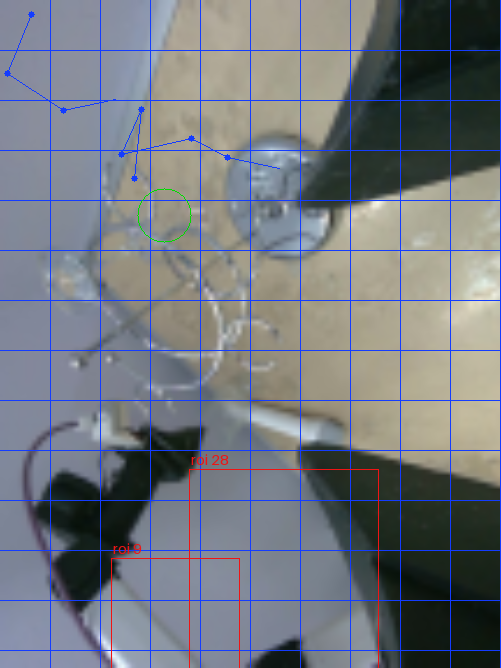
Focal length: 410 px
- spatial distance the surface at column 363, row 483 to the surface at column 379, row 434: 54 cm.
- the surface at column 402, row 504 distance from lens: 10 cm.
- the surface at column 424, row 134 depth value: 9 cm.
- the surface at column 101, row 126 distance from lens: 54 cm.
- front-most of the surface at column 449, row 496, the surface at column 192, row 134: The surface at column 449, row 496.
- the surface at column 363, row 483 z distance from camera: 12 cm.
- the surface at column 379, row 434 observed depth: 62 cm.
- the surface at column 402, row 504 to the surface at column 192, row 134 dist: 50 cm.
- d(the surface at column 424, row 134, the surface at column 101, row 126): 57 cm.
